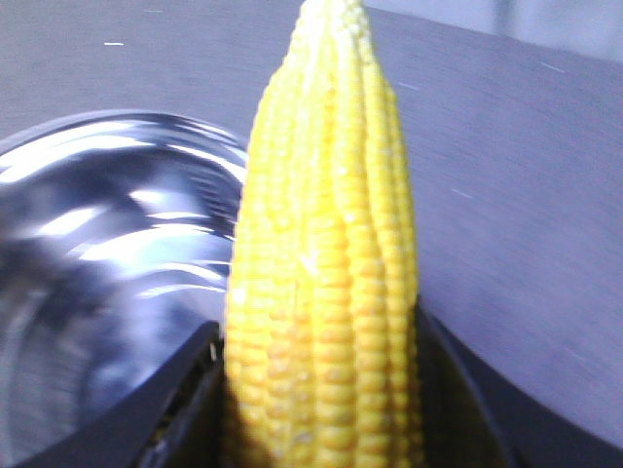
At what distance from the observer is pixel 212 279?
335mm

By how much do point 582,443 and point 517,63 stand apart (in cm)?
46.6

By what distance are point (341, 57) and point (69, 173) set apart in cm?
23.8

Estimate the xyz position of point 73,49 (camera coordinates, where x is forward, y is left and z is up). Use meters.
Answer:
(0.578, 0.281, 0.207)

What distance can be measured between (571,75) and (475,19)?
111 mm

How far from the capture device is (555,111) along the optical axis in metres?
0.422

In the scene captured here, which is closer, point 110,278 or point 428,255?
point 110,278

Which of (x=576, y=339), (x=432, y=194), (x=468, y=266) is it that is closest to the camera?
(x=576, y=339)

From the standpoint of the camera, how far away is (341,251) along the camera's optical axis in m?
0.093

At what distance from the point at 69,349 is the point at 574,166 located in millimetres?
398

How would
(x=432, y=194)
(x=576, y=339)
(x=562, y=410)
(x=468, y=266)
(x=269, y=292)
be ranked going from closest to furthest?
(x=269, y=292)
(x=562, y=410)
(x=576, y=339)
(x=468, y=266)
(x=432, y=194)

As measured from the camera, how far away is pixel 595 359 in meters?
0.304

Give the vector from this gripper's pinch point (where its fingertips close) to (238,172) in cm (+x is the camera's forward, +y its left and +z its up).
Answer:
(15.1, 4.2, 6.0)

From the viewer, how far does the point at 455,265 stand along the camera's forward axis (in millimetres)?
353

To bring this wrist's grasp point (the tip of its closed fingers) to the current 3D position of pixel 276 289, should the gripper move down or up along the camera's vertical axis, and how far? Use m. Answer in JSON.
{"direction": "up", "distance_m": 0.019}

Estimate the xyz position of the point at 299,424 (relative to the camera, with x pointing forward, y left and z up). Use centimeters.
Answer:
(8.2, 0.2, -3.4)

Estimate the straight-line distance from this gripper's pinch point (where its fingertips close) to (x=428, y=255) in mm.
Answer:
260

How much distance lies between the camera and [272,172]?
0.103m

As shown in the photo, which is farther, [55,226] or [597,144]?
[597,144]

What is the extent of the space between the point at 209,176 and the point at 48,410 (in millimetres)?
179

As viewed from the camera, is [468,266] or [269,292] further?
[468,266]

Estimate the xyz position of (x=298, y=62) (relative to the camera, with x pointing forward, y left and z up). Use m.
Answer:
(0.111, 0.002, 0.037)

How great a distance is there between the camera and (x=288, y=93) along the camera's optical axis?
0.109 m

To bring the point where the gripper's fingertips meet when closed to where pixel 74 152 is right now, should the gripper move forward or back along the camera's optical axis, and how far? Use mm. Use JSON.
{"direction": "forward", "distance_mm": 169}

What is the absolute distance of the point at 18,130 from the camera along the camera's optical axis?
0.507m

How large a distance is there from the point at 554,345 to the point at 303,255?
281mm

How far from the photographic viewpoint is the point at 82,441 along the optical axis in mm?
66
